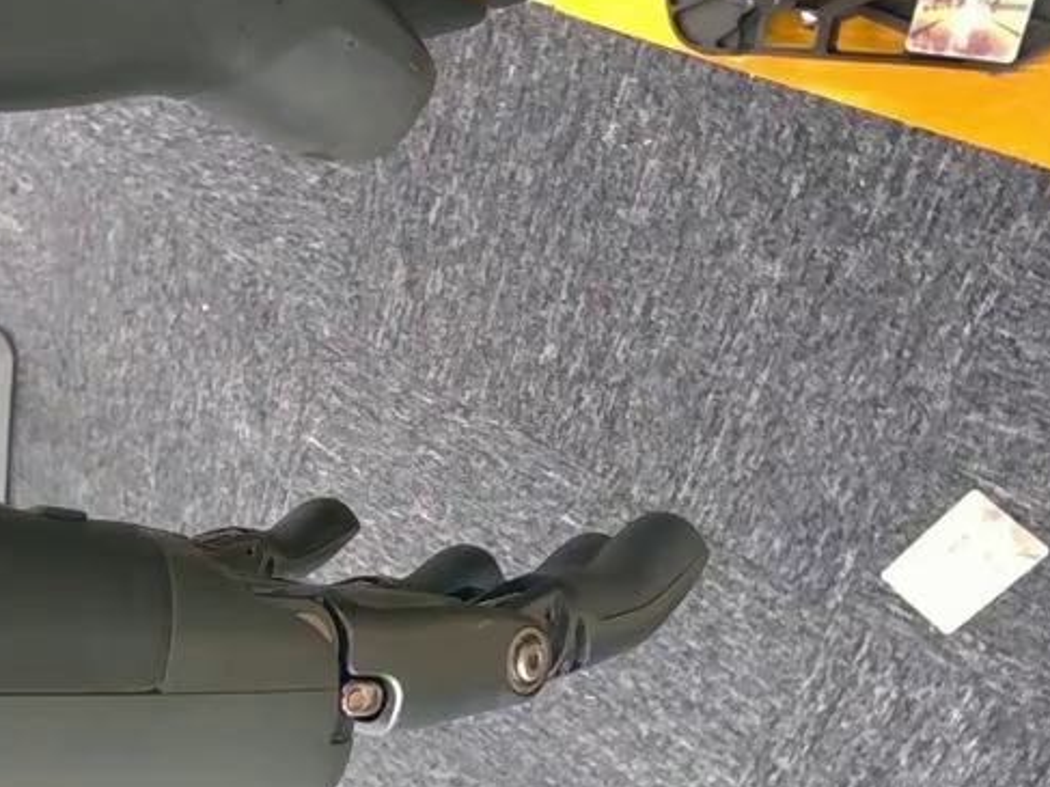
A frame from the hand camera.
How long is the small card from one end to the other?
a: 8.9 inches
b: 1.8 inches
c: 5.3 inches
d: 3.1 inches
d

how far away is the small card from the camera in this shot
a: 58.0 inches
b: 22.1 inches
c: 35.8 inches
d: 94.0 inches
b

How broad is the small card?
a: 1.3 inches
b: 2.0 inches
b

